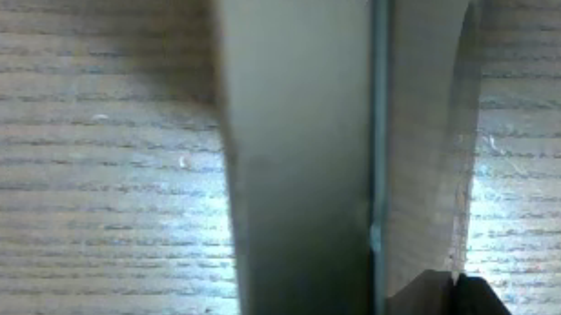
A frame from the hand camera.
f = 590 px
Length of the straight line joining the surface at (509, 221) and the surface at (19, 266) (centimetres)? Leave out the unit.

9.6

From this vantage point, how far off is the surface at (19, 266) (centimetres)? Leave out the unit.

12.8

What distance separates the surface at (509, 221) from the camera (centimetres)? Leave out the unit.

11.4

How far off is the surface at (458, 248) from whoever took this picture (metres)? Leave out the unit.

0.111

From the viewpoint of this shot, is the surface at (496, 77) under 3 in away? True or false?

False

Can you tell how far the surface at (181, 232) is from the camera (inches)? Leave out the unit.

4.8

